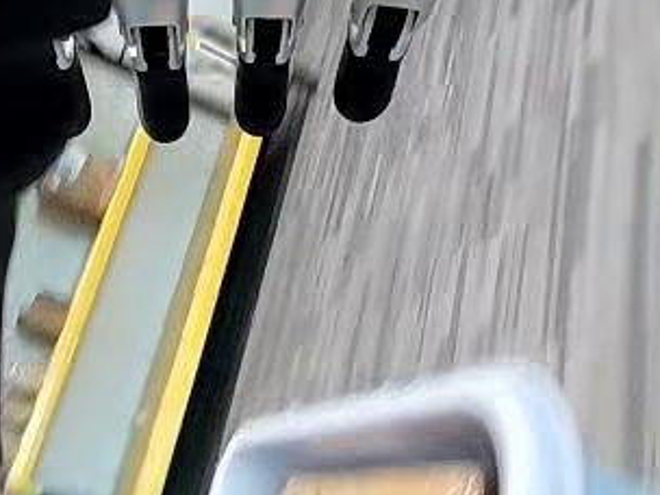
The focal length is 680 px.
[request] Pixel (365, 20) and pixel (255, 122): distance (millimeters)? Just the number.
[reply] 53
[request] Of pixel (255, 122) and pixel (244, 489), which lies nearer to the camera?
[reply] pixel (255, 122)
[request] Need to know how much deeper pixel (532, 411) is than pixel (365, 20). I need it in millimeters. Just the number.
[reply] 133
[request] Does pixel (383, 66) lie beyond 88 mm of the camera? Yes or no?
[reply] Yes.
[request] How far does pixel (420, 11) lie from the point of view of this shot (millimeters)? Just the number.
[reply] 145
